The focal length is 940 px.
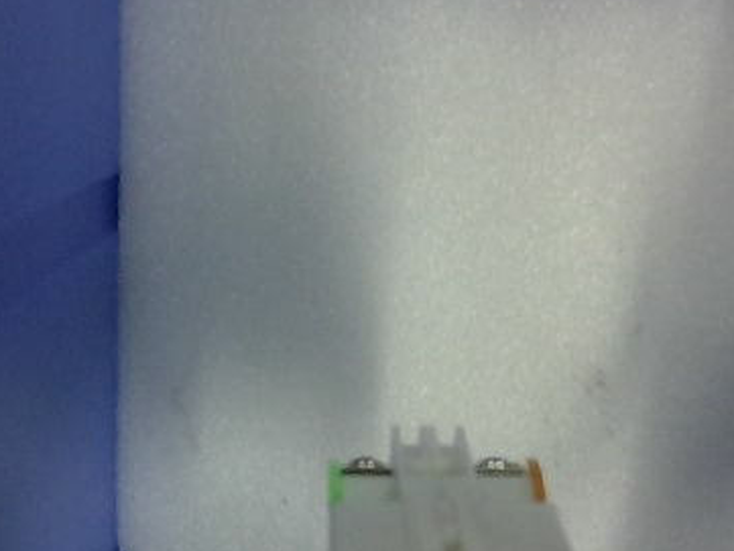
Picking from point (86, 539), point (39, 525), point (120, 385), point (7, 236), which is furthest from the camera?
point (120, 385)

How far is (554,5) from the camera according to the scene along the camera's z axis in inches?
7.86

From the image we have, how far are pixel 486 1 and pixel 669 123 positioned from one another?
4.8cm

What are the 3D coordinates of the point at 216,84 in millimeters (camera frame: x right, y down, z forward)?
(-33, -42, 205)

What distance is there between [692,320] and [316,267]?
0.087 meters

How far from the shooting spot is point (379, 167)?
20.8cm

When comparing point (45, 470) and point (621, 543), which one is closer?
point (45, 470)

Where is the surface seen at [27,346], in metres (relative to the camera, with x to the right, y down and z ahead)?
(-0.057, 0.012, 0.156)

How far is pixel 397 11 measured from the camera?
0.200 meters

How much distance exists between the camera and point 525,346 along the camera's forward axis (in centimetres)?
21.8

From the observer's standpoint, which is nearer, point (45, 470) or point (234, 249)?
point (45, 470)

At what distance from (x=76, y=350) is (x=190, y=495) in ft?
0.201

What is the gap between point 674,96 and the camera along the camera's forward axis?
8.02 inches

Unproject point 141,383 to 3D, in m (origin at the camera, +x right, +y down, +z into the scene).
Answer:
(-0.053, 0.026, 0.222)

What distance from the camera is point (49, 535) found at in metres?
0.175

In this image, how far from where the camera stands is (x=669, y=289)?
0.214 meters

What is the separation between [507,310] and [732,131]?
0.062 meters

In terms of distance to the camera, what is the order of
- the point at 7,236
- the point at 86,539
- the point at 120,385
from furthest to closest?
the point at 120,385 → the point at 86,539 → the point at 7,236

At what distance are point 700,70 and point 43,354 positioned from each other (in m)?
0.146

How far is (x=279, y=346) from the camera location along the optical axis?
21.9 cm

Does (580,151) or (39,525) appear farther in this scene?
(580,151)

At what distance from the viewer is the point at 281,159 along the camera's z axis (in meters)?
0.208
